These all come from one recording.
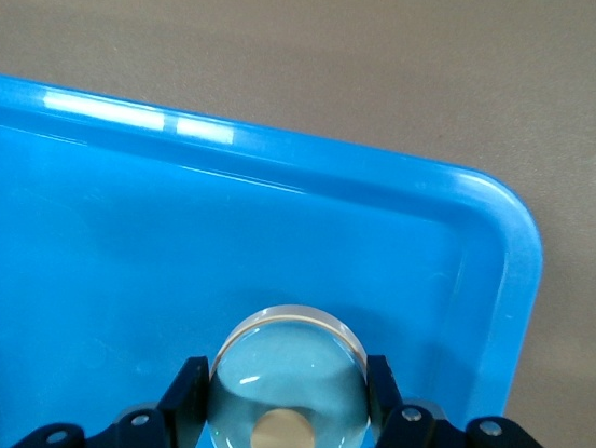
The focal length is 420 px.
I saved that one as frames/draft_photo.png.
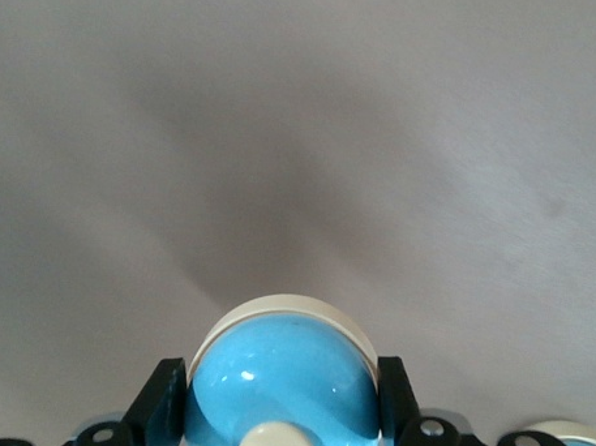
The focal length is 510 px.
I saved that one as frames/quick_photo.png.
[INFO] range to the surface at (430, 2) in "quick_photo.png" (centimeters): 23.2
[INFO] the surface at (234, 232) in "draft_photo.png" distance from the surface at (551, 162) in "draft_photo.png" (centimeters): 14.9
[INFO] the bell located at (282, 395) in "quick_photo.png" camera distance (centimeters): 13.3
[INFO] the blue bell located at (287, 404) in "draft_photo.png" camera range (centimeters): 13.0
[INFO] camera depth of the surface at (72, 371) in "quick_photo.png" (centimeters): 29.7
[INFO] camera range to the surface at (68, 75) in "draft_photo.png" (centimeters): 22.1
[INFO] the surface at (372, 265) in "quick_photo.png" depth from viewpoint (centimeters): 25.8
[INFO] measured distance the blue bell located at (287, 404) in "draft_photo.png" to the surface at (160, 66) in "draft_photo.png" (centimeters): 17.0
